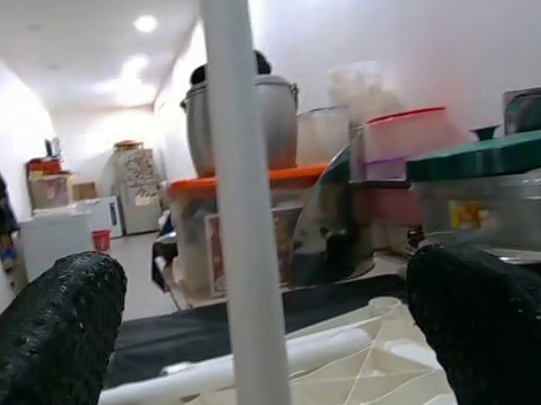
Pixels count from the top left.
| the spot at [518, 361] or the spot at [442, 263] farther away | the spot at [442, 263] |
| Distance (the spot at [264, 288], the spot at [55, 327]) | 7in |
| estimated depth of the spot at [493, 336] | 3in |
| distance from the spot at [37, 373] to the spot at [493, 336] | 3in |
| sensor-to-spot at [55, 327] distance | 3in |
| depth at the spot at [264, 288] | 10in |
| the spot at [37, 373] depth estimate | 2in |
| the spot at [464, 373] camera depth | 3in |
